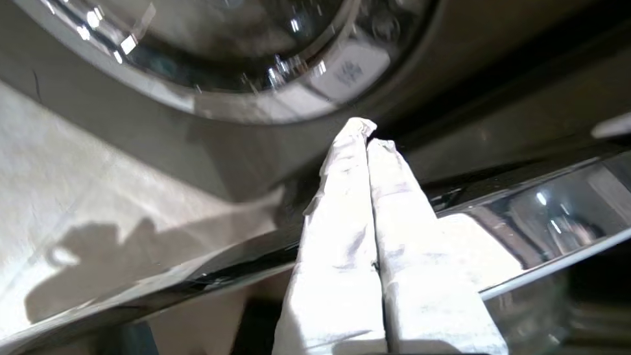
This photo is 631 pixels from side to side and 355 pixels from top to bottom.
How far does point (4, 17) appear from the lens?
0.64 meters

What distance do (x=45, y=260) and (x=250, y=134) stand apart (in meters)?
0.47

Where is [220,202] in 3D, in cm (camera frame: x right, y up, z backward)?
(-21.7, -5.9, -98.7)

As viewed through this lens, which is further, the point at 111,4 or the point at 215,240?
the point at 215,240

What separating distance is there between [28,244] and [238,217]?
1.336ft

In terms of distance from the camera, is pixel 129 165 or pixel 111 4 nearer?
pixel 111 4

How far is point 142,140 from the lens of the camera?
0.90 metres

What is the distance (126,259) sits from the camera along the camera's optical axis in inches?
34.36

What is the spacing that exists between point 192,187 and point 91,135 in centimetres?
23.1

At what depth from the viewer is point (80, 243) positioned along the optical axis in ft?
2.77

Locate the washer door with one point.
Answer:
(560, 219)

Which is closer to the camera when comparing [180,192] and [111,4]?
[111,4]

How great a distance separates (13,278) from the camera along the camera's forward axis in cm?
78.6

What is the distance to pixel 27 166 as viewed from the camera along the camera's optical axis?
840 mm

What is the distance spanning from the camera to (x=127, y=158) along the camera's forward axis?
0.92 metres

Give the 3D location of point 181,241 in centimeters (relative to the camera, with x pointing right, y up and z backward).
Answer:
(-28.8, -13.9, -92.6)

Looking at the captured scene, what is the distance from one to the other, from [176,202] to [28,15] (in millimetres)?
453

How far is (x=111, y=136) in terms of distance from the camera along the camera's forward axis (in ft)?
3.00
